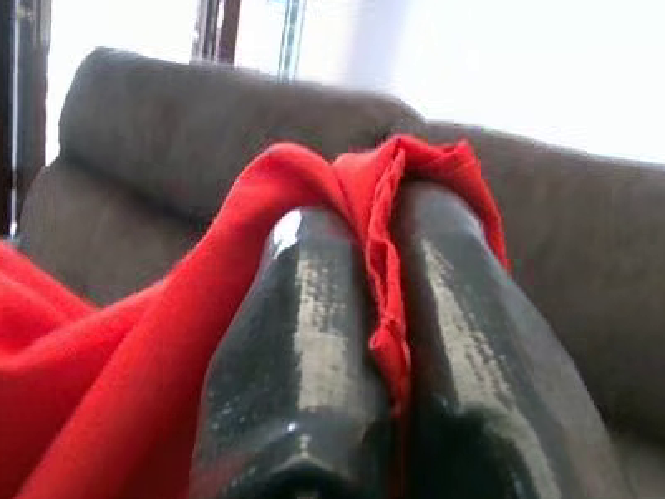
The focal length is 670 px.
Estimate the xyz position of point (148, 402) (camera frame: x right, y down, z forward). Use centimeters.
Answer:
(-2.3, 1.9, 8.1)

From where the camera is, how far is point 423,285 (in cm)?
6.4

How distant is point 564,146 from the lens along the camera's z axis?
643mm

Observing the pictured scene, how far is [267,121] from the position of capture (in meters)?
0.824

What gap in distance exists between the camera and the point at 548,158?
2.040 ft

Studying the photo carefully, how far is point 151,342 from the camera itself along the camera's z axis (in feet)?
0.271

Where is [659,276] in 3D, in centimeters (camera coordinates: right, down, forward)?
(23.9, 1.9, 51.8)

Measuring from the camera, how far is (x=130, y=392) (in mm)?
82

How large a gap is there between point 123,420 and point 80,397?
0.052 feet

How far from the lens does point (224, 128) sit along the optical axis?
0.847 meters

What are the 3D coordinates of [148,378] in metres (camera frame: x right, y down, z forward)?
(-0.023, 0.016, 0.081)

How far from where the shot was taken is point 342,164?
0.085 metres

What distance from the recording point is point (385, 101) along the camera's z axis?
0.824 meters
